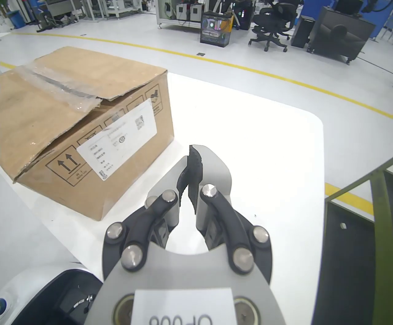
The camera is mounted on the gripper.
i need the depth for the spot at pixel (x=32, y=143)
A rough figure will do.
0.15 metres
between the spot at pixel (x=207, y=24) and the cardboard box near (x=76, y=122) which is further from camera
The spot at pixel (x=207, y=24)
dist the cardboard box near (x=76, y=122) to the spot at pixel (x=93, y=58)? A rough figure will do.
0.20 metres
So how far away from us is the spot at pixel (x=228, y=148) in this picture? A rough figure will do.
0.36 metres
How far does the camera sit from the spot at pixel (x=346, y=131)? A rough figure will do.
1.30 metres
